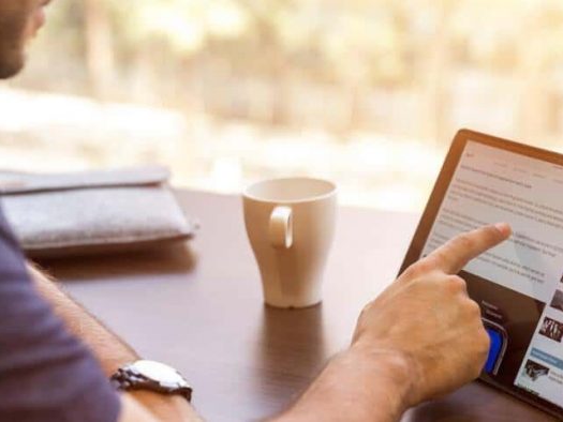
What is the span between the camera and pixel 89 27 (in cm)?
263

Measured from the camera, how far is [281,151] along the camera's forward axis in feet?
8.67

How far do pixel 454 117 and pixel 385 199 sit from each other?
27 centimetres

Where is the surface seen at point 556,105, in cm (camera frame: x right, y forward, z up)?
(61, 232, 23)

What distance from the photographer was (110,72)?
2.69 m

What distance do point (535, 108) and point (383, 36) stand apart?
14.9 inches

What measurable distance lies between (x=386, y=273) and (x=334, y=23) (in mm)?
1371

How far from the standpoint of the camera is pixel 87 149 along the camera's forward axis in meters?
2.80

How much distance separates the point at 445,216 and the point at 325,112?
163 centimetres

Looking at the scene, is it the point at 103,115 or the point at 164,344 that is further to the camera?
the point at 103,115

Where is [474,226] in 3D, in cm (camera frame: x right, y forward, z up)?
(17, 94, -1)

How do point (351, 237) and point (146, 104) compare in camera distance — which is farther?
point (146, 104)

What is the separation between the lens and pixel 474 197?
0.94 metres

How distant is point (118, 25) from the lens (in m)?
2.61

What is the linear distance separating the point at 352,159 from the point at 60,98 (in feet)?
2.68

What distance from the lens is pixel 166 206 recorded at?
123 cm

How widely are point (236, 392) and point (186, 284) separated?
235 mm

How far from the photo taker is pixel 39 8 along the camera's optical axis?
3.01 feet

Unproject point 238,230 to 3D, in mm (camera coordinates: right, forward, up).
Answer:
(-52, 1257, -24)

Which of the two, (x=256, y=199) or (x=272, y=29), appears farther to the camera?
(x=272, y=29)

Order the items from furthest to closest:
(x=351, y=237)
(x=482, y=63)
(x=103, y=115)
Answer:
(x=103, y=115)
(x=482, y=63)
(x=351, y=237)

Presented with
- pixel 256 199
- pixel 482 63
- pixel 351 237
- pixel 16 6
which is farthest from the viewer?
pixel 482 63

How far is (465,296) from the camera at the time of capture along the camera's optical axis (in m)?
0.89
